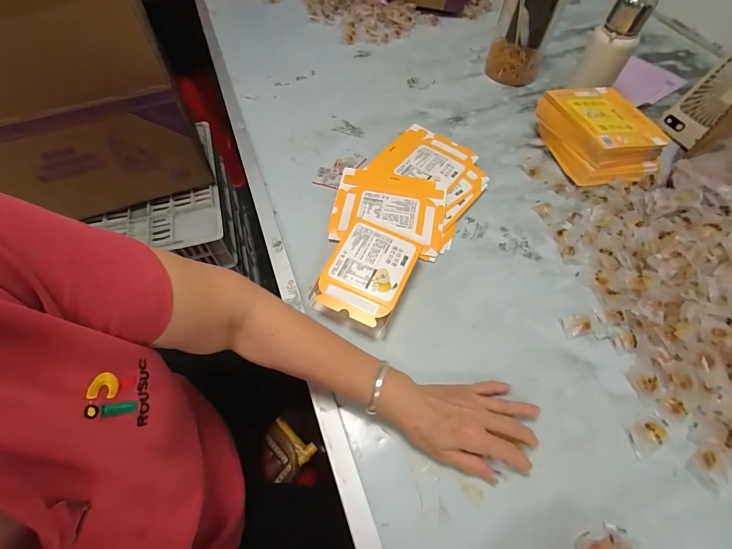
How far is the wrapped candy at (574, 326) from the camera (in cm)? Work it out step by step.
Opposite edges: (563, 329), (591, 321)
Actual size: about 3.9 cm
Size in the image = sqrt((591 - 563)^2 + (329 - 321)^2) = 29 px
Focal length: about 350 px
Distance = focal length * actual size / size in the image = 350 * 3.9 / 29 = 47.1 cm
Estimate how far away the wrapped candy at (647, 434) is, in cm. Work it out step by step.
Opposite edges: (630, 444), (666, 425)
Actual size: about 4.6 cm
Size in the image = sqrt((666 - 630)^2 + (444 - 425)^2) = 41 px
Distance = focal length * actual size / size in the image = 350 * 4.6 / 41 = 39.3 cm
